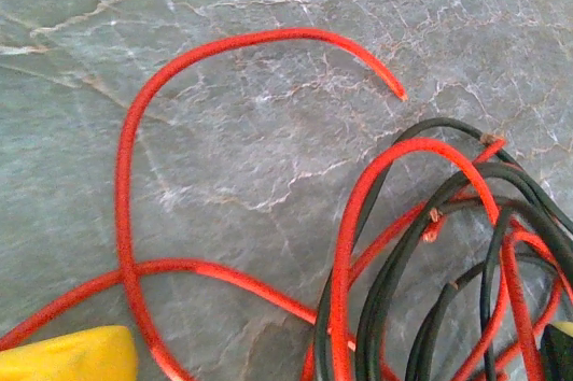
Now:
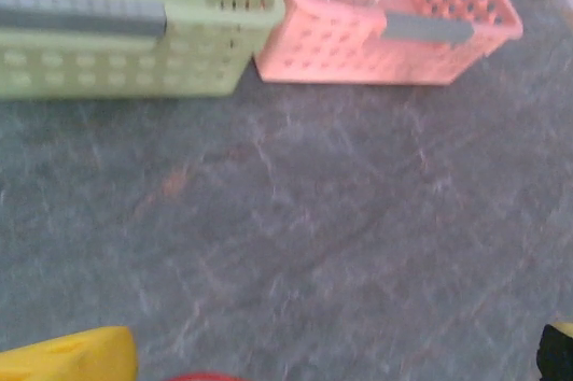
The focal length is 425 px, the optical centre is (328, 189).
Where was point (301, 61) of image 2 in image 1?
out of view
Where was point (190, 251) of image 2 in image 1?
out of view
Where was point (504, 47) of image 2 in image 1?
out of view
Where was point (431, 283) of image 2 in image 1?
out of view
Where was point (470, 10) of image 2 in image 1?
out of view
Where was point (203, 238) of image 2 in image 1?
out of view
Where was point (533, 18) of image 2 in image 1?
out of view
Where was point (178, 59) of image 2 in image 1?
out of view
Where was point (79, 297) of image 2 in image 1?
out of view
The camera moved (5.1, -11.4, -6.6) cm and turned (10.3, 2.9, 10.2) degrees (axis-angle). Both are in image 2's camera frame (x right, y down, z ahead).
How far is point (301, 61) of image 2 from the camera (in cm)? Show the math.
Match in image 1: out of view, so can't triangulate
Depth ≈ 29.4 cm
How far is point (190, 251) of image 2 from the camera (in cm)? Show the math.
Match in image 1: out of view, so can't triangulate
Depth ≈ 23.5 cm
